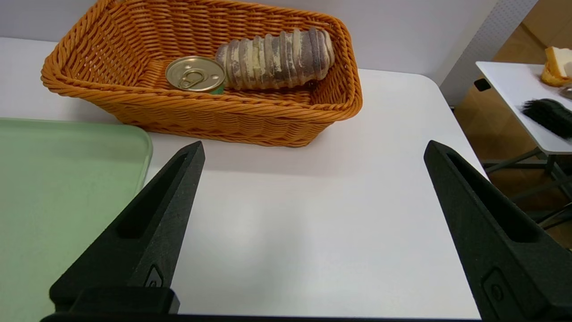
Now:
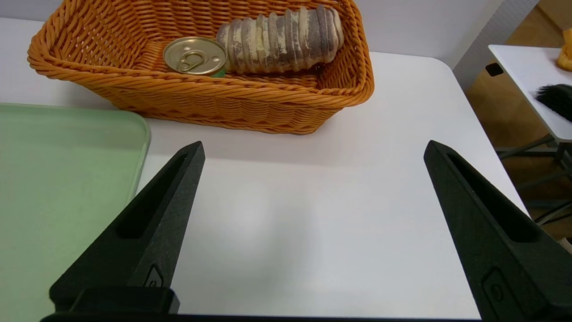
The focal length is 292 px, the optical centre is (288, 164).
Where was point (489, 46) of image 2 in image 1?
[477, 63]
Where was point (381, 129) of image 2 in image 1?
[371, 142]
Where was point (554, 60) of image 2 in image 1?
[538, 75]
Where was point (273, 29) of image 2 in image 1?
[269, 49]
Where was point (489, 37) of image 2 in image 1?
[475, 55]
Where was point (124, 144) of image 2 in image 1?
[127, 157]
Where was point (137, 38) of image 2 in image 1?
[141, 57]
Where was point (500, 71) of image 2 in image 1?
[488, 87]
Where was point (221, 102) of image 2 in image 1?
[220, 116]
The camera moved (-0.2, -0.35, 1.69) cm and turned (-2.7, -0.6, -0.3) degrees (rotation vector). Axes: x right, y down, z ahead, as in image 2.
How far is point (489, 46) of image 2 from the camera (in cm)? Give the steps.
Same point in image 1: (477, 63)
Lens distortion: small
With the camera's turn undone = (477, 63) rotated by (2.7, 0.6, 0.3) degrees = (485, 48)
Shift in x = 485 − 489 = -4 px, too small to triangulate
Estimated depth ≈ 100.8 cm
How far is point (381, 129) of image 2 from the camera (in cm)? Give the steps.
Same point in image 1: (371, 142)
Lens distortion: small
With the camera's turn undone = (371, 142) rotated by (2.7, 0.6, 0.3) degrees = (375, 128)
Shift in x = 375 − 381 = -6 px, too small to triangulate
Estimated depth ≈ 37.1 cm
